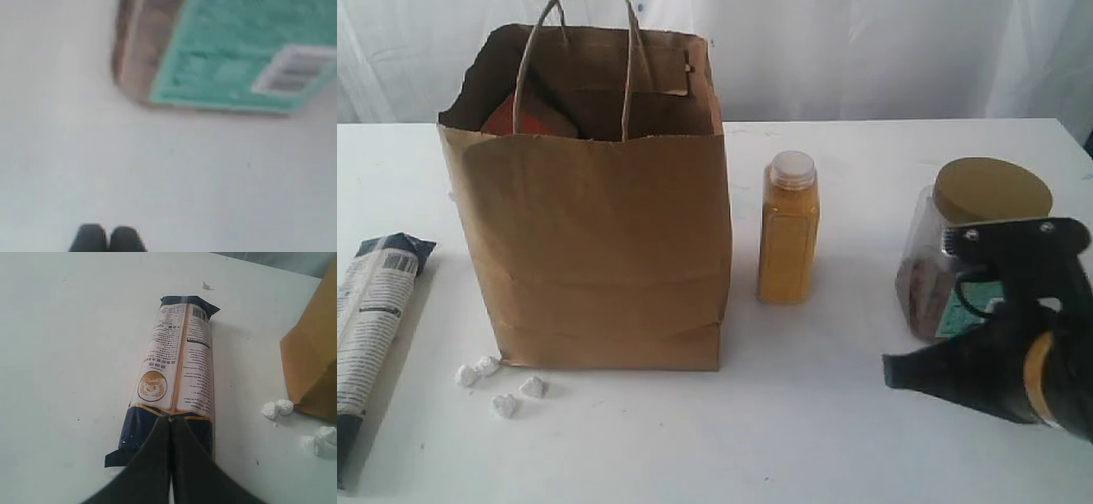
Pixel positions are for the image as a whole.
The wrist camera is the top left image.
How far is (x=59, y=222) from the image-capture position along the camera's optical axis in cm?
21.5

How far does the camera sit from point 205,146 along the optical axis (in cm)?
23.8

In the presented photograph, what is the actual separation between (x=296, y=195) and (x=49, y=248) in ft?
0.36

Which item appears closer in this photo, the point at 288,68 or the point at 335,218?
the point at 288,68

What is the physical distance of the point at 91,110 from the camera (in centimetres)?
23.8

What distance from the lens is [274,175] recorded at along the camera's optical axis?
0.24 meters

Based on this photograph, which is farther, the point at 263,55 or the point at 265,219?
the point at 265,219

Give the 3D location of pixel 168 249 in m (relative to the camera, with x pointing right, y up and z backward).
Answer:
(0.000, -0.052, -0.217)

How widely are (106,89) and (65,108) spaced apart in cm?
2.2

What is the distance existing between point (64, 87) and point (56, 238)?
0.235 feet

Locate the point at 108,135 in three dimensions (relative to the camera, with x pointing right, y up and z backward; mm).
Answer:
(-27, -4, -234)

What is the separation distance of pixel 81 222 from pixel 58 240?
0.041 feet

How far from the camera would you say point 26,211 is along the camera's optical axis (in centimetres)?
21.5

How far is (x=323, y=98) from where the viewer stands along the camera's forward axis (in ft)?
0.84

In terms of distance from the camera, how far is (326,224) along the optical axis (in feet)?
0.76

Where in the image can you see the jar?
(248, 13)

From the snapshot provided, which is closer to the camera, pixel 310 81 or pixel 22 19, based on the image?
pixel 310 81

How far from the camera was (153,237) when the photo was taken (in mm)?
218
